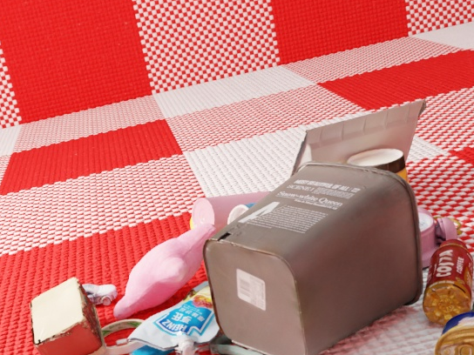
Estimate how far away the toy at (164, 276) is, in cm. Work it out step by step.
Edge pixels: (113, 315), (214, 225)
Actual size across the view ~ 20.8 cm
Size in pixels = sqrt((214 - 113)**2 + (315 - 225)**2) = 135 px
Focal length ~ 800 px
Depth = focal length * actual size / size in pixels = 800 * 20.8 / 135 = 123.3 cm
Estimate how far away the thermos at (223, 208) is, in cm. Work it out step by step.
Edge pixels: (195, 202), (266, 194)
Actual size across the view ~ 12.7 cm
Size in pixels = sqrt((266 - 195)**2 + (202 - 194)**2) = 71 px
Depth = focal length * actual size / size in pixels = 800 * 12.7 / 71 = 143.1 cm
